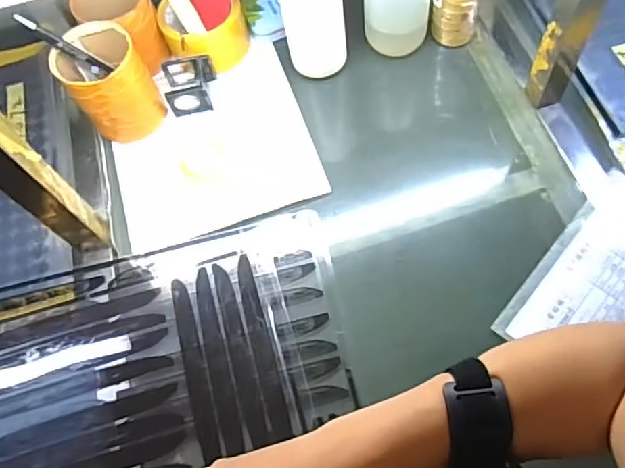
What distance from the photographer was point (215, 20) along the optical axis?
62.5cm

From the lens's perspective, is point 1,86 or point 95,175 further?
point 1,86

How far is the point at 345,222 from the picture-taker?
0.540 meters

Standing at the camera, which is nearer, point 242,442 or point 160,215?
point 242,442

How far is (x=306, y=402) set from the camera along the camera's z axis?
0.467 m

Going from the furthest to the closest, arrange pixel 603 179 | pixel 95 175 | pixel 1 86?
pixel 1 86
pixel 95 175
pixel 603 179

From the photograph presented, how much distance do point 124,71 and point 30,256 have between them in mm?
209

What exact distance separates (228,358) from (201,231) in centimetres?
14.0

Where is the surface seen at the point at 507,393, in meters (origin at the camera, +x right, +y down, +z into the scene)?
(0.116, 0.095, 0.311)

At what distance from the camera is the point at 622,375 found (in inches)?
11.83

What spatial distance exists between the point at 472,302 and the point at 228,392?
23.6 cm

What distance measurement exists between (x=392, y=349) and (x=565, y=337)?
7.08 inches

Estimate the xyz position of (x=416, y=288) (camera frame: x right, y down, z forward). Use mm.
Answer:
(98, 51, 495)

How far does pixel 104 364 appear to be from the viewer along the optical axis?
0.496 meters

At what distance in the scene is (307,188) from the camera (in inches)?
22.07

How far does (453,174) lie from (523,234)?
0.097m

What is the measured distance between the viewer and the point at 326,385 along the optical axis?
0.471 meters

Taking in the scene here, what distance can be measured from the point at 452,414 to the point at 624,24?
1.790ft

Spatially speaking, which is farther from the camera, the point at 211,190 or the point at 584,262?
the point at 211,190

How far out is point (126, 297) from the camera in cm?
52.5

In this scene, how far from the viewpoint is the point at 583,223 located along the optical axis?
0.508 m

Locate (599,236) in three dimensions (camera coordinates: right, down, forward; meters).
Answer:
(0.278, 0.003, 0.500)

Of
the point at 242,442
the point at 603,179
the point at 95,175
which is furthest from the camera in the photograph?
the point at 95,175
